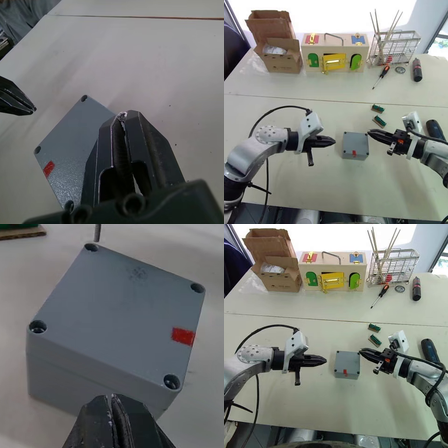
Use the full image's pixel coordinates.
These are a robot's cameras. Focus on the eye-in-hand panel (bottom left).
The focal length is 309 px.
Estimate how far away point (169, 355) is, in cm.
13.8
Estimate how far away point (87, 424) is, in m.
0.075
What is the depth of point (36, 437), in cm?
16.7
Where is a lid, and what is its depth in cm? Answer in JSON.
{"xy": [119, 310], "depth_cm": 14.8}
